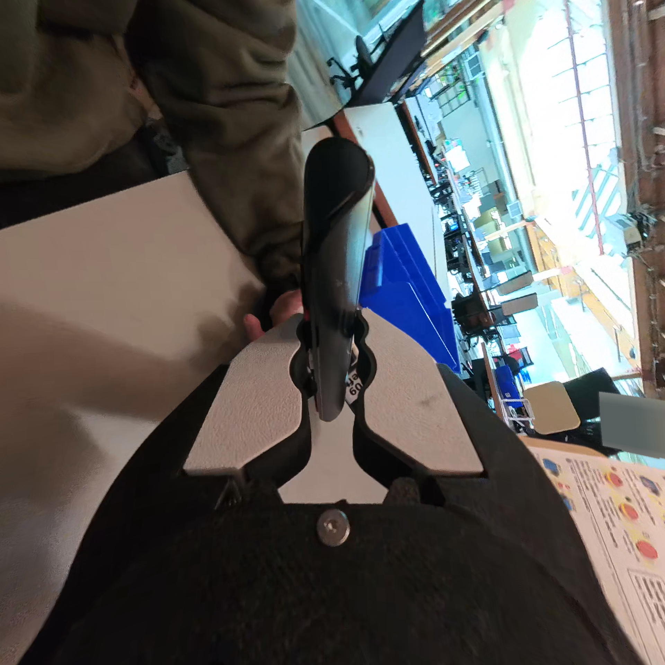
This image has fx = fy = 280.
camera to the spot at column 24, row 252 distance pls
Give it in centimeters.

I'd estimate 16.4 centimeters.

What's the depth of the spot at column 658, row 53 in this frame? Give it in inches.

Roughly 129.1 inches.

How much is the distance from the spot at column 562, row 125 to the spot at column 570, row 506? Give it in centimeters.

Roughly 658.7 centimeters in a straight line.

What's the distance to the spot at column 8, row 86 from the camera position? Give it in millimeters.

Somewhere near 165 millimeters.

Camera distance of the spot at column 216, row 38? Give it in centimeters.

Approximately 22.0 centimeters.

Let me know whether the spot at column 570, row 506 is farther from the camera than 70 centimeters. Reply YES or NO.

NO

